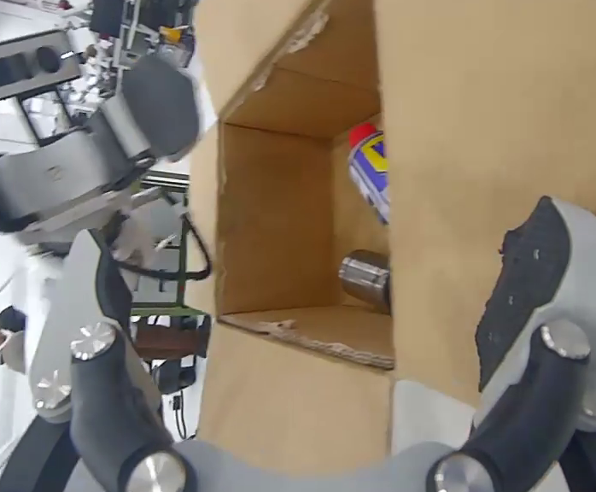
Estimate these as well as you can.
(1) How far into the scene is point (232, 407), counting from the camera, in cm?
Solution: 36
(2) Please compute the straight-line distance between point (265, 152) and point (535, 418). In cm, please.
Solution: 46
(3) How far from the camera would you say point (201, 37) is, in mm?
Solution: 468
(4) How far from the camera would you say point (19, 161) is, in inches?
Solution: 9
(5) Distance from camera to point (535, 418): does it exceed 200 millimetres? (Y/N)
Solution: N.
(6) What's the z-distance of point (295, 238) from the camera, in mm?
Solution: 509
